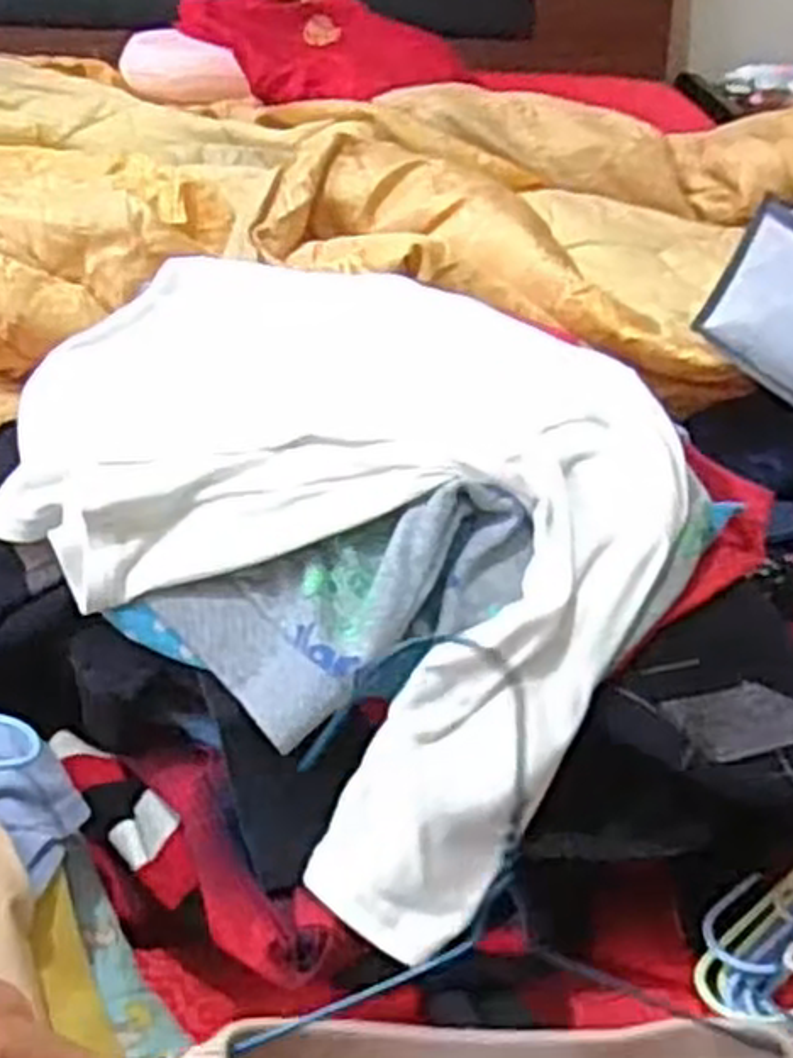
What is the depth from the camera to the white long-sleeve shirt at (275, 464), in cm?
62.6
